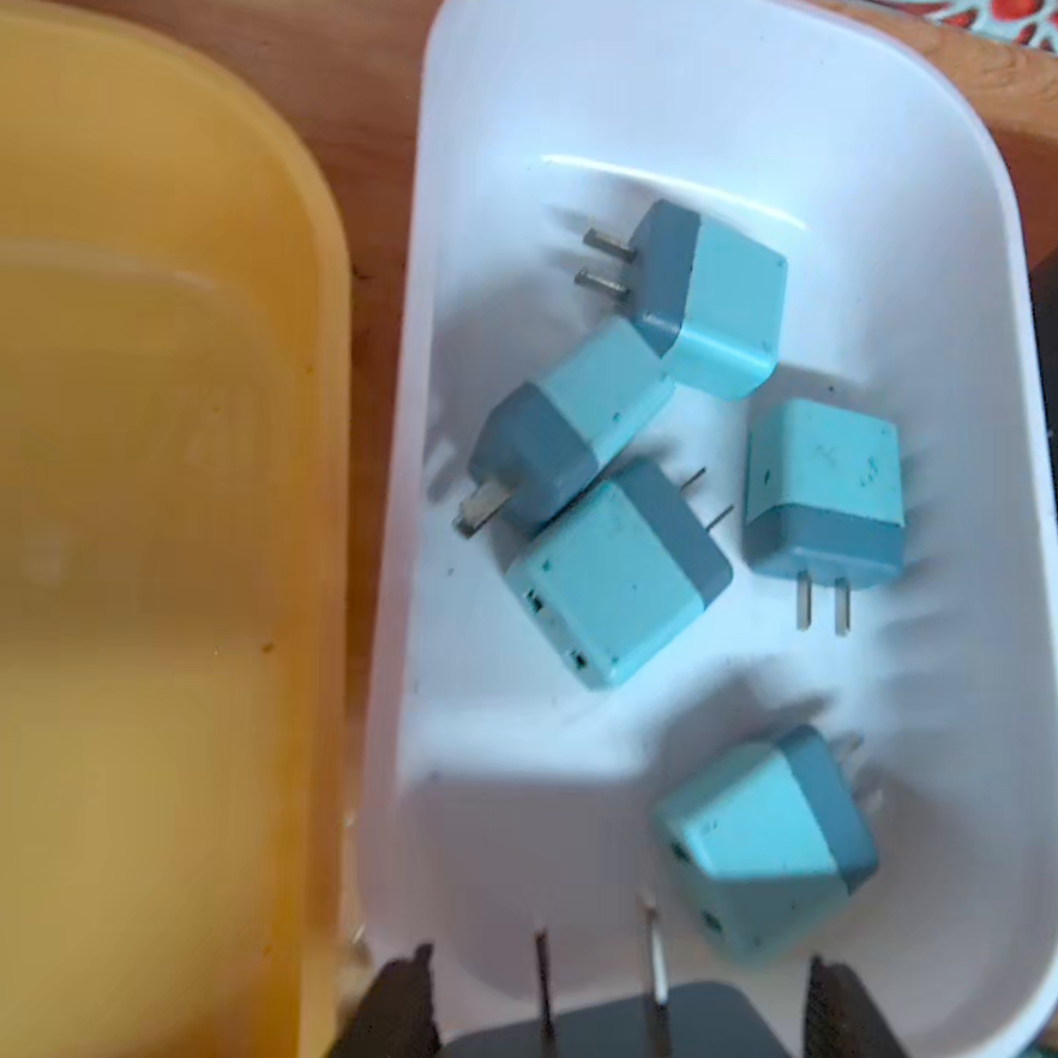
**Which side of the frame, left or right, is free of the light blue plug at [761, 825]?
A. right B. left**
B

**If you ran np.fliplr on the photo, which side would the light blue plug appear on, left or right?
A. left B. right**
A

